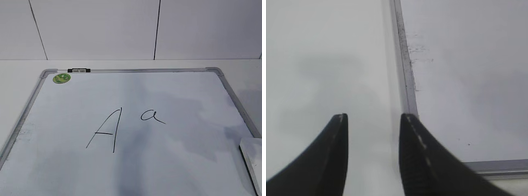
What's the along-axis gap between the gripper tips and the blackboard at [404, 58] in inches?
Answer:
11.1
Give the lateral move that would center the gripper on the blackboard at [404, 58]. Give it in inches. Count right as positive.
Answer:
2.0
